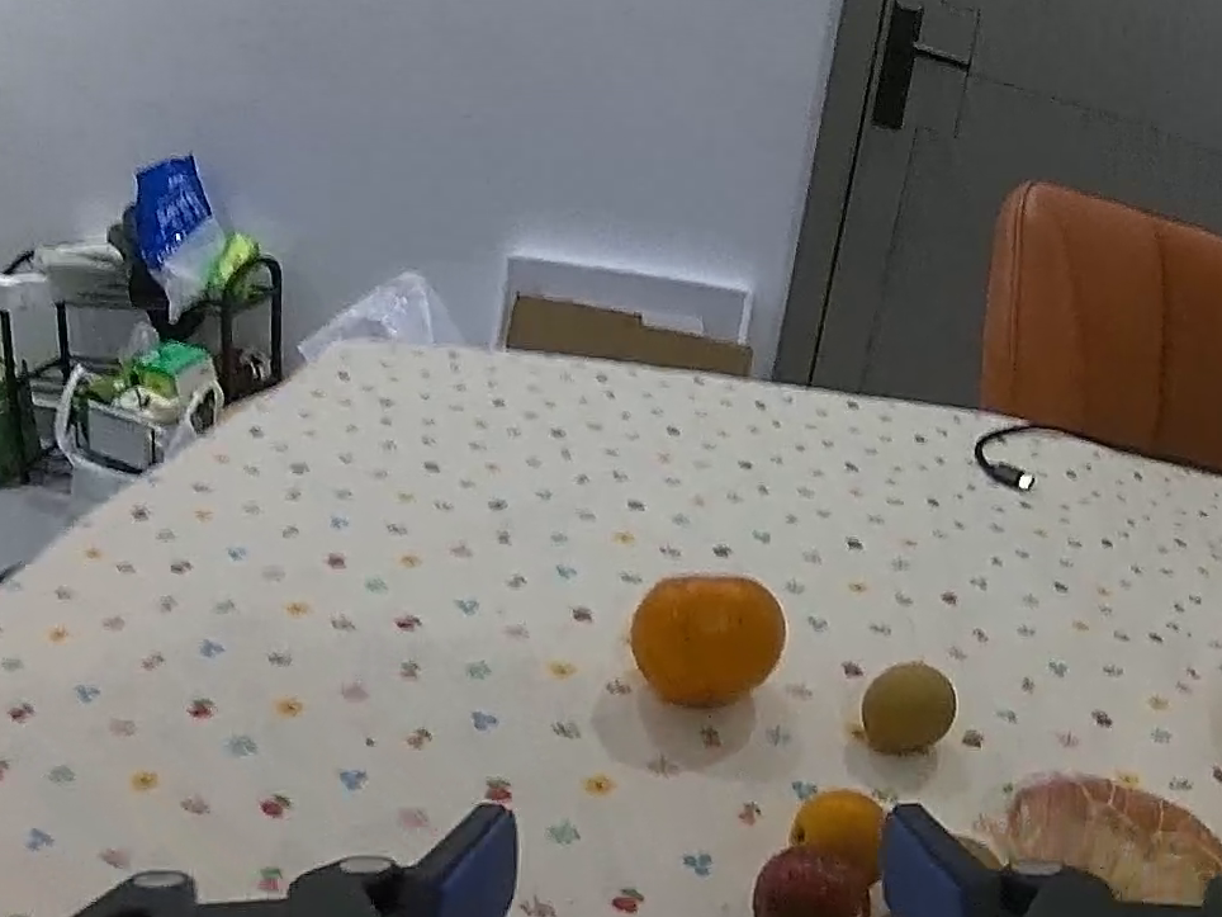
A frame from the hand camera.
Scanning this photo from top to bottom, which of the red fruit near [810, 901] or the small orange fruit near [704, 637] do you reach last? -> The red fruit.
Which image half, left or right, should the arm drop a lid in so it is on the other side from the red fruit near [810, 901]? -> Left.
